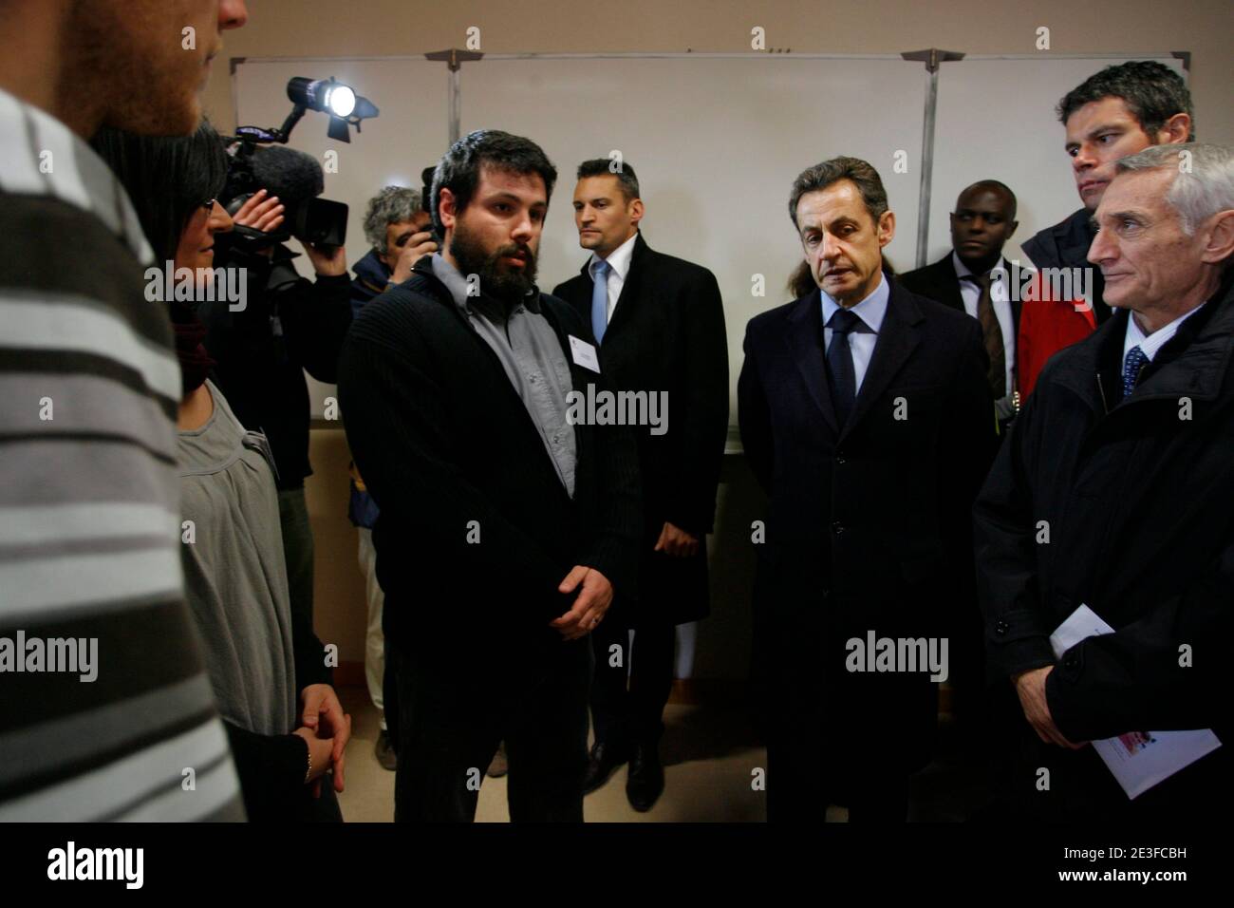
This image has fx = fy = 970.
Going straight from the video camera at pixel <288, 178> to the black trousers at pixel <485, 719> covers 111 cm.
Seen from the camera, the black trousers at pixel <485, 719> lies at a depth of 163 cm.
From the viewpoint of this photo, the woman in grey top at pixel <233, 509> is 119 cm away.
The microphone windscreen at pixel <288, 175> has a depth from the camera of 191 cm.
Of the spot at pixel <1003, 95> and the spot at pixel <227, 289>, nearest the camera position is the spot at pixel <227, 289>.
